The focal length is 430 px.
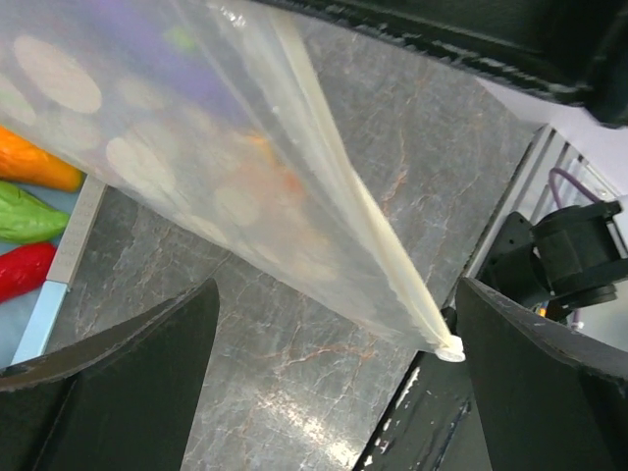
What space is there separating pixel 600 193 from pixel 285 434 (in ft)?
1.888

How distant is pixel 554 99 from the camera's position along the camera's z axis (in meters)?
0.075

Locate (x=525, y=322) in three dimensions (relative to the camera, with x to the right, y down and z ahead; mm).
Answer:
(52, 21, 101)

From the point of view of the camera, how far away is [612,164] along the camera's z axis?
23.97 inches

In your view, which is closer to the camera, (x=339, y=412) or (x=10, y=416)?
(x=10, y=416)

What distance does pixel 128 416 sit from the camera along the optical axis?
0.089 meters

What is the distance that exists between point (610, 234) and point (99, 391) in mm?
385

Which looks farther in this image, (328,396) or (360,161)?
(360,161)

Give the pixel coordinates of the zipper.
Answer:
(341,196)

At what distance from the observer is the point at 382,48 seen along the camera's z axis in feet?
1.792

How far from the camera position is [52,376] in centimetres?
7.3

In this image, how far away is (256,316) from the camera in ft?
1.172

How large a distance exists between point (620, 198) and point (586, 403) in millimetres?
344

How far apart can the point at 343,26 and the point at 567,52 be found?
0.042 meters

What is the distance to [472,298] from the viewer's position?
13.1 centimetres

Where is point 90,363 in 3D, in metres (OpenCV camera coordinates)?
(-0.042, 0.024, 0.082)

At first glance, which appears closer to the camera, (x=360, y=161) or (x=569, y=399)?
(x=569, y=399)

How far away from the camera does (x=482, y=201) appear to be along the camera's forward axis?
0.510 meters
